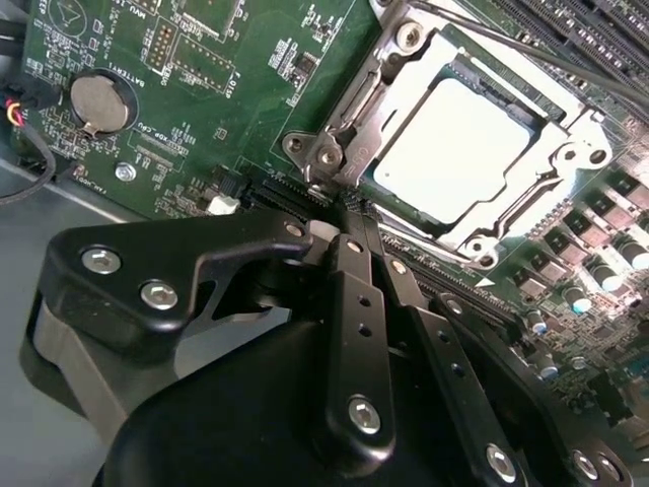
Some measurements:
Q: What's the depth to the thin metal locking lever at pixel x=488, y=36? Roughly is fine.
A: Its depth is about 12 cm.
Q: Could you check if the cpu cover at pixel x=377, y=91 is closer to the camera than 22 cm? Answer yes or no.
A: Yes.
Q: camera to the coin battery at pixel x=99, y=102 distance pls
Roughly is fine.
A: Approximately 14 cm.
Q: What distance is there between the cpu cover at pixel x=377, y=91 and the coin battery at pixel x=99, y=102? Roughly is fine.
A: I get 10 cm.
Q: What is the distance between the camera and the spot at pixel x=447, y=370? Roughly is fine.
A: Approximately 8 cm.
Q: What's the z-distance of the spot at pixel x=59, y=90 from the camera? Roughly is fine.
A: Around 14 cm.
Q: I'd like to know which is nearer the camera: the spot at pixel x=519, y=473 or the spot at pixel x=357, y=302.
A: The spot at pixel x=519, y=473.
